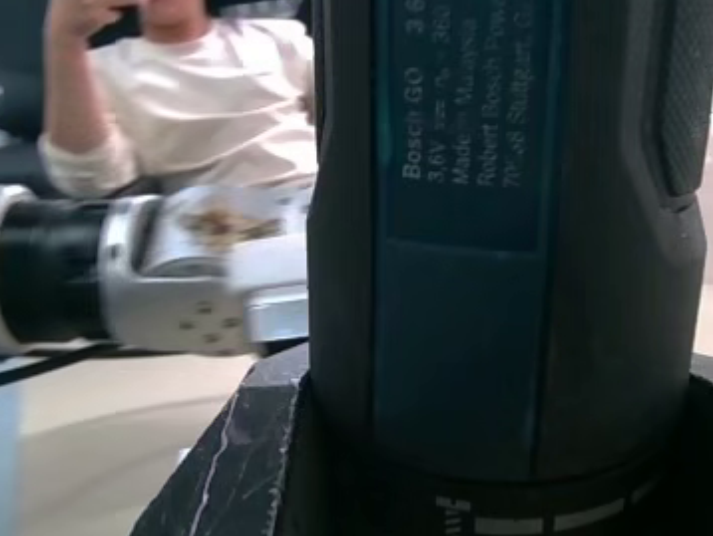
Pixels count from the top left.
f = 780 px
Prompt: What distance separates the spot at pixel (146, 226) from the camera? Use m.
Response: 0.304

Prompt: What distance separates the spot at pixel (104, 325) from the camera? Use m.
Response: 0.301

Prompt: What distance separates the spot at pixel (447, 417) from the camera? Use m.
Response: 0.068

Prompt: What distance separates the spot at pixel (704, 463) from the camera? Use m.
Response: 0.073

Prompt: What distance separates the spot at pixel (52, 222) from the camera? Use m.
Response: 0.303

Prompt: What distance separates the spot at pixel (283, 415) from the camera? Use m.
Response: 0.073

